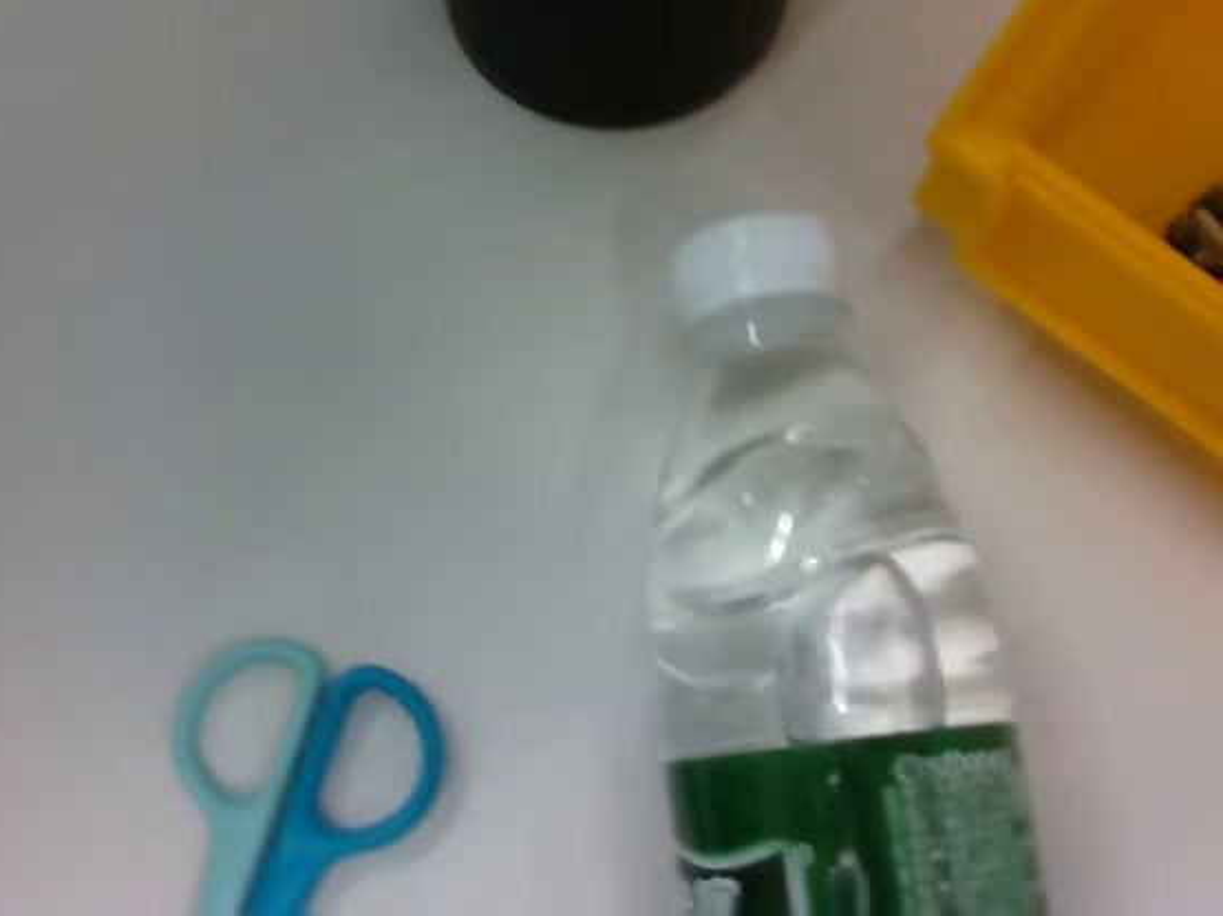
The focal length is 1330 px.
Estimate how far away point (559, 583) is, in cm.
26.9
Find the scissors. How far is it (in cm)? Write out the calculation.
Location: (274, 848)
Opposite edges: (182, 778), (440, 778)
Size in pixels = 440 - 182 = 258 px
True size ~ 5.0 cm
Depth = focal length * true size / size in pixels = 1330 * 5.0 / 258 = 25.8 cm
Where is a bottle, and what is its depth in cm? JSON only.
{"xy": [848, 771], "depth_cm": 20.6}
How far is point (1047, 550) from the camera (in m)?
0.270
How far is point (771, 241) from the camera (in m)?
0.246
